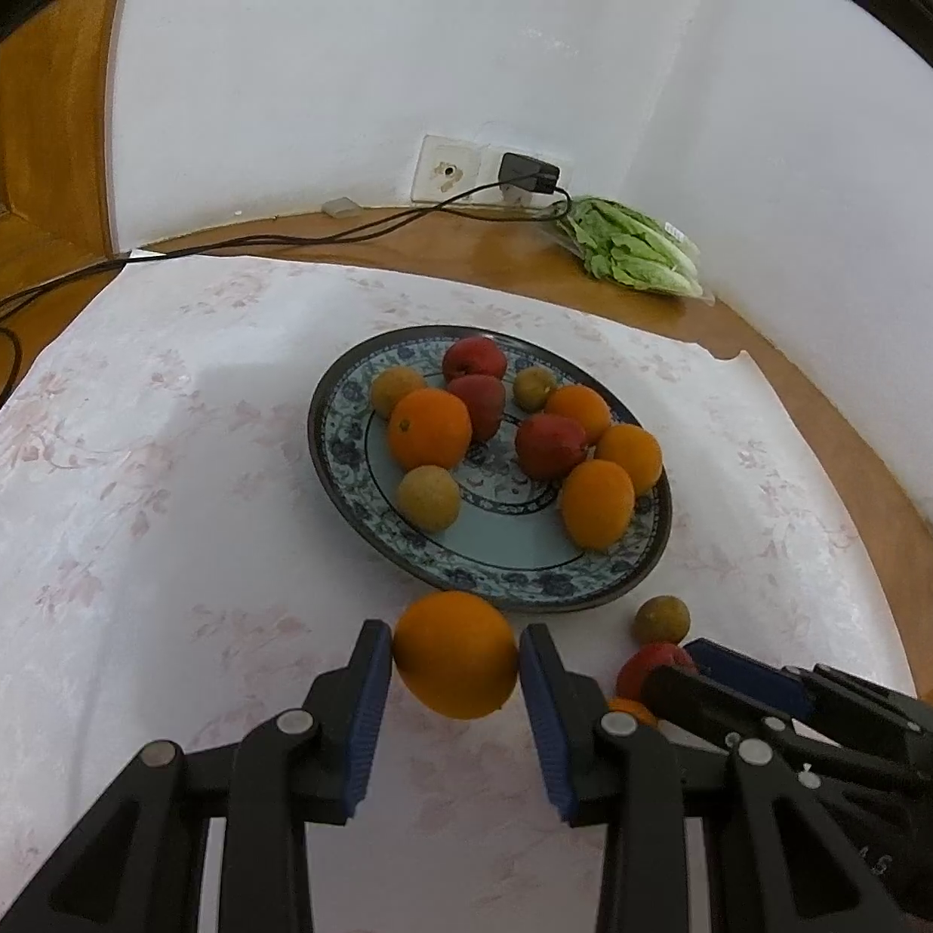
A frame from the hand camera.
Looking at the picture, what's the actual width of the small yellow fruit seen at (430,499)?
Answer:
2.5 cm
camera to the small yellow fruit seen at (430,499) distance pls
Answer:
17.0 cm
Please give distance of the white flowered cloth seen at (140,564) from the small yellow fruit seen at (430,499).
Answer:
11.5 cm
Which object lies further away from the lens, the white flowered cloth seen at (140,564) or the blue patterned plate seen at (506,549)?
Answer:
The blue patterned plate
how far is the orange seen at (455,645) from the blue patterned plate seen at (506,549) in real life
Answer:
7.8 cm
